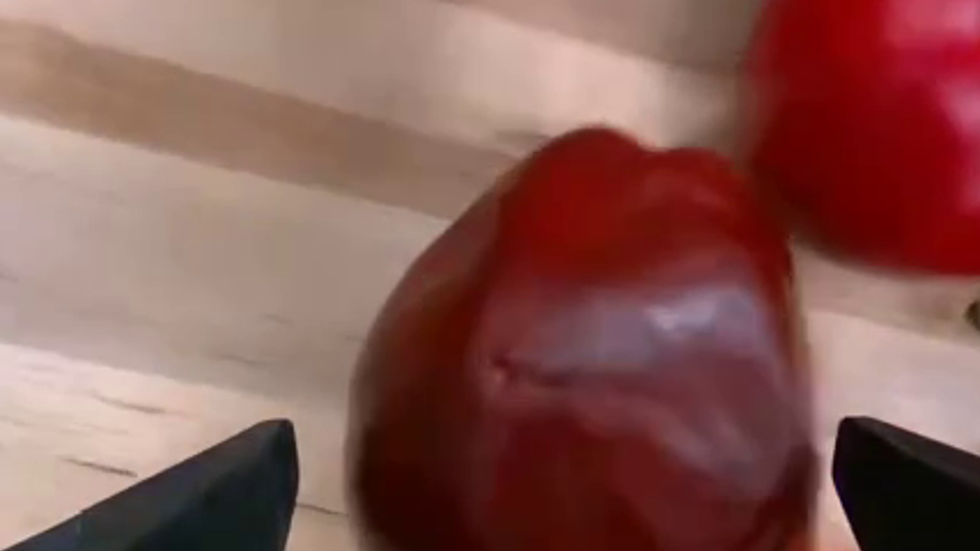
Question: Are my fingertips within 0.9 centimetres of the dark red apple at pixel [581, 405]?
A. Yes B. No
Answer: B. No

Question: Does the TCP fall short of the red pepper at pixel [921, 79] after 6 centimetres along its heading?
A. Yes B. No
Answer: B. No

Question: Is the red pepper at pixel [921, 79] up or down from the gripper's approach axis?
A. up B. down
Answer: A. up

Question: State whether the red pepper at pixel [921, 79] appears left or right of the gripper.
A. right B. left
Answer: A. right

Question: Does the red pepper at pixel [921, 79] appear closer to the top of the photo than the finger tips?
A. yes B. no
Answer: A. yes

